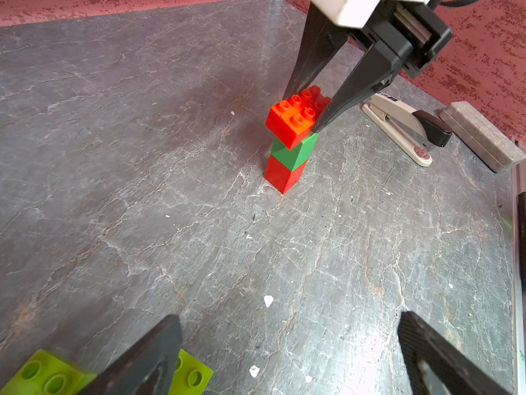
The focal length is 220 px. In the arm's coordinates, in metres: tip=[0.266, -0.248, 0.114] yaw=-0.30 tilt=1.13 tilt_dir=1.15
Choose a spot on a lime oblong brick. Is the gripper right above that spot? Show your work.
Lime oblong brick: pixel (291, 158)
Where the gripper would land: (256, 349)
Offset right in the image ≈ 0.013 m
Offset up in the image ≈ 0.150 m
Image right, in the arm's axes = (cos(yaw), sin(yaw)) = (cos(-0.30), sin(-0.30)) = (0.955, -0.296)
Image up, in the arm's axes = (-sin(yaw), cos(yaw)) = (0.296, 0.955)
Move = offset right * image right + offset up * image up = 0.013 * (0.955, -0.296) + 0.150 * (0.296, 0.955) = (0.057, 0.139) m
New position = tip + move = (0.266, -0.248) + (0.057, 0.139) = (0.323, -0.109) m
Distance to move = sqrt(0.057^2 + 0.139^2) = 0.150 m
Lined up (within 0.02 m)? 0.150 >= 0.02, so no
